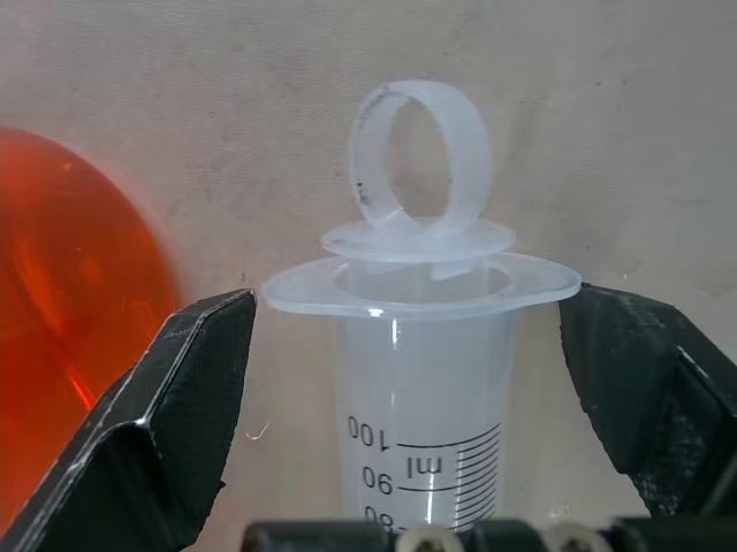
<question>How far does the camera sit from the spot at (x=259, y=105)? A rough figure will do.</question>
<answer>0.12 m</answer>
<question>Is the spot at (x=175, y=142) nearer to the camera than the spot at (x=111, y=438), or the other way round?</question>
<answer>the spot at (x=111, y=438)</answer>
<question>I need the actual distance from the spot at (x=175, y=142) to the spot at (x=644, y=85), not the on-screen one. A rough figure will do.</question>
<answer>0.12 m</answer>
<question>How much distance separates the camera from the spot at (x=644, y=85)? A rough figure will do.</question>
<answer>0.10 m</answer>
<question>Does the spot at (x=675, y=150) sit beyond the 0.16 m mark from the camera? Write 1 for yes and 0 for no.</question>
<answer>0</answer>
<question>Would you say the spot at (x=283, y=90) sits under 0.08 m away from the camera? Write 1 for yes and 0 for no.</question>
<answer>0</answer>
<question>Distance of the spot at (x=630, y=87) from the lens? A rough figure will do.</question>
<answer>0.10 m</answer>
